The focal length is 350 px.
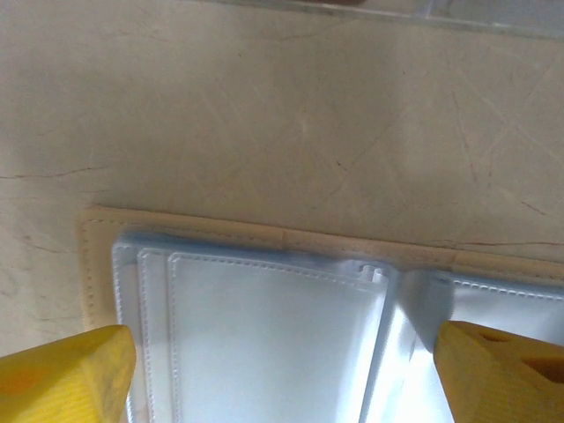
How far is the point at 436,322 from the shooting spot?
93 millimetres

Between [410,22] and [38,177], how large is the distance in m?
0.105

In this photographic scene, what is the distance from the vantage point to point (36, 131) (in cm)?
9.4

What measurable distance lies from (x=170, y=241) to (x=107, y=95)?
4.2cm

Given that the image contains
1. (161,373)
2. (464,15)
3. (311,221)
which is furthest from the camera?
(161,373)

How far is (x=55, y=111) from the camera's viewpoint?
0.091m

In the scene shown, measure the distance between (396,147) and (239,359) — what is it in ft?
0.253

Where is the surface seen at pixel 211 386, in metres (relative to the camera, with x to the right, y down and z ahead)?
(-0.022, 0.057, 0.113)

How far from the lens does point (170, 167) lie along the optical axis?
0.092m

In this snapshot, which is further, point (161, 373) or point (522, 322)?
point (161, 373)

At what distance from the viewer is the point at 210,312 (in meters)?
0.103

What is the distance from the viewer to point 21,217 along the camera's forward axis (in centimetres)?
10.4

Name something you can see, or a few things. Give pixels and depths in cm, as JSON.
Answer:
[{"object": "card holder", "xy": [282, 334], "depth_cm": 10.2}]

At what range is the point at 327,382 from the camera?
106 millimetres

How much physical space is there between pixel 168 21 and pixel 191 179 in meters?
0.038

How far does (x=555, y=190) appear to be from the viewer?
0.080 meters

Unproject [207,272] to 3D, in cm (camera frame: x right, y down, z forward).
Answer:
(-2.0, 1.7, 9.9)

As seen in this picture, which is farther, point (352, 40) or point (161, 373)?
point (161, 373)
